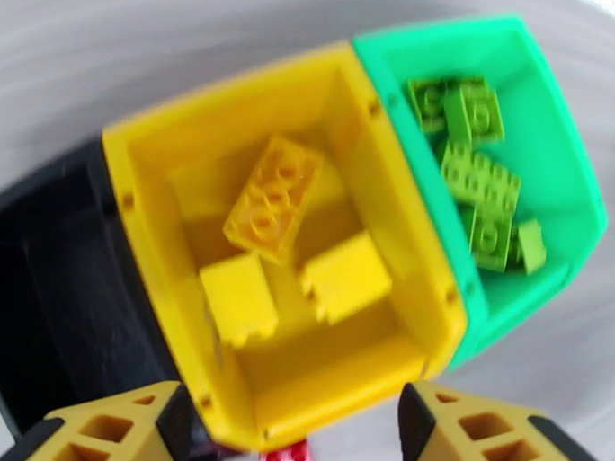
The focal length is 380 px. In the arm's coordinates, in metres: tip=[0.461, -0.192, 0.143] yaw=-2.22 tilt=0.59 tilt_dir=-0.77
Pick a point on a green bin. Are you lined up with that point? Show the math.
Green bin: pixel (542, 150)
Going straight down, the gripper lands at: (268, 332)
Error right in the image ≈ 0.164 m
Error up in the image ≈ 0.105 m
Image right, in the arm's axes = (cos(yaw), sin(yaw)) = (cos(-2.22), sin(-2.22)) = (-0.605, -0.797)
Image up, in the arm's axes = (-sin(yaw), cos(yaw)) = (0.797, -0.605)
Move = error right × image right + error up × image up = 0.164 × (-0.605, -0.797) + 0.105 × (0.797, -0.605) = (-0.016, -0.194) m
Target = tip + move = (0.461, -0.192) + (-0.016, -0.194) = (0.445, -0.386) m
Distance to move = √((-0.016)² + (-0.194)²) = 0.195 m
Lined up (within 0.02 m)? 0.195 ≥ 0.02, so no
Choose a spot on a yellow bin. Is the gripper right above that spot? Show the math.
Yellow bin: pixel (182, 159)
Going straight down, the gripper lands at: (268, 332)
Error right in the image ≈ -0.049 m
Error up in the image ≈ 0.095 m
Image right, in the arm's axes = (cos(yaw), sin(yaw)) = (cos(-2.22), sin(-2.22)) = (-0.605, -0.797)
Image up, in the arm's axes = (-sin(yaw), cos(yaw)) = (0.797, -0.605)
Move = error right × image right + error up × image up = -0.049 × (-0.605, -0.797) + 0.095 × (0.797, -0.605) = (0.105, -0.018) m
Target = tip + move = (0.461, -0.192) + (0.105, -0.018) = (0.566, -0.210) m
Distance to move = √(0.105² + (-0.018)²) = 0.107 m
Lined up (within 0.02 m)? 0.107 ≥ 0.02, so no
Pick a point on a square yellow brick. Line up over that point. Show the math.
Square yellow brick: pixel (240, 299)
Going straight down, the gripper lands at: (268, 332)
Error right in the image ≈ -0.016 m
Error up in the image ≈ 0.022 m
Image right, in the arm's axes = (cos(yaw), sin(yaw)) = (cos(-2.22), sin(-2.22)) = (-0.605, -0.797)
Image up, in the arm's axes = (-sin(yaw), cos(yaw)) = (0.797, -0.605)
Move = error right × image right + error up × image up = -0.016 × (-0.605, -0.797) + 0.022 × (0.797, -0.605) = (0.027, -0.001) m
Target = tip + move = (0.461, -0.192) + (0.027, -0.001) = (0.488, -0.193) m
Distance to move = √(0.027² + (-0.001)²) = 0.027 m
Lined up to begin with (within 0.02 m)? 0.027 ≥ 0.02, so no
